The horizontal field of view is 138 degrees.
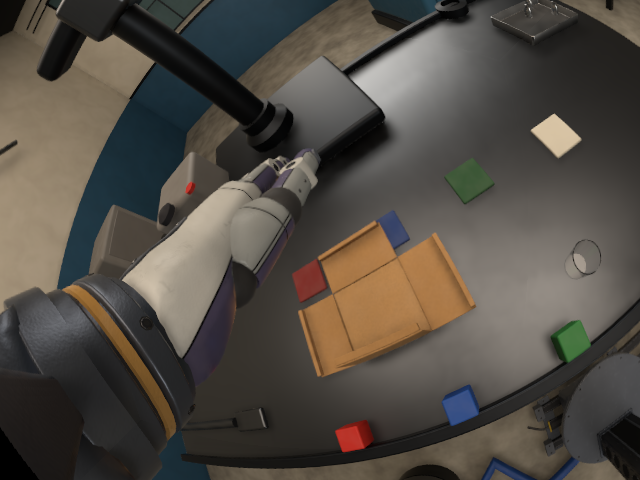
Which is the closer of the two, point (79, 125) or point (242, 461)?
point (242, 461)

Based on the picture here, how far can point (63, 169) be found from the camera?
1.914m

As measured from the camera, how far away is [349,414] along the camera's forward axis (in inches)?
18.05

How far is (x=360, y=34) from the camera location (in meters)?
2.361

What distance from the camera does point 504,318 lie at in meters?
0.365

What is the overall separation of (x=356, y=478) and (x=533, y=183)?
1.620 meters

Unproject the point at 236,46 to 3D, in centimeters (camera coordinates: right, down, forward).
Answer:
(-136.7, -316.8, 340.3)

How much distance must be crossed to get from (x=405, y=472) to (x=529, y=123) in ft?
5.077

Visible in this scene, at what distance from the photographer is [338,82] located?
0.736 meters

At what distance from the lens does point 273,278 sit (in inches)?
27.18

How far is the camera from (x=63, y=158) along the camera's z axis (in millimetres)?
1943

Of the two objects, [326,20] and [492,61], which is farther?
[326,20]

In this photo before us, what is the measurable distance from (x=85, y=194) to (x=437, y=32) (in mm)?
3301

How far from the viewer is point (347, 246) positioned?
1.899 ft

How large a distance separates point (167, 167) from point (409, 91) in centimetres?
392.8

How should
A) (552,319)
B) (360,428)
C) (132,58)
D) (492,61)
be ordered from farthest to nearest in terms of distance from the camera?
(132,58) > (492,61) > (360,428) > (552,319)

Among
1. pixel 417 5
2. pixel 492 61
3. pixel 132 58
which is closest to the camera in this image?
pixel 492 61

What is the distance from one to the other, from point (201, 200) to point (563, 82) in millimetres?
1049

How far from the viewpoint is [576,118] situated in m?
0.346

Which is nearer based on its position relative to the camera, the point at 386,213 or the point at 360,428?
the point at 360,428

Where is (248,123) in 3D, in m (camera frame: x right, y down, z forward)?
(-0.220, -0.358, 0.745)

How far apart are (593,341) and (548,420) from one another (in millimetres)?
977

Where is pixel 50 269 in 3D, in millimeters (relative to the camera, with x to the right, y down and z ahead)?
(-2378, 260, 1471)
